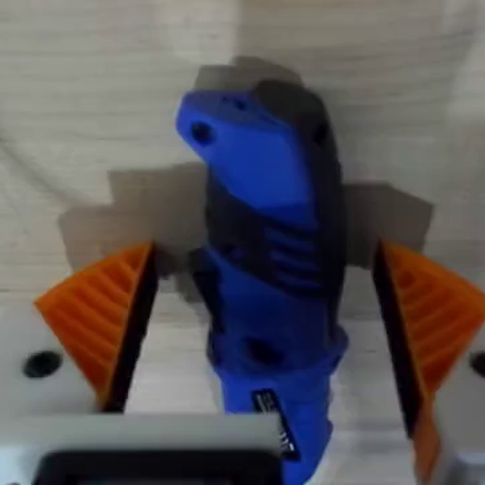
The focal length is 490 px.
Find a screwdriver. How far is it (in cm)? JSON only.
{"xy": [267, 256], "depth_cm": 15.6}
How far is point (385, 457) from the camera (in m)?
0.294
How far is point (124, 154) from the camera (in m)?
0.175
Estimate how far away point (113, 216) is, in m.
0.190
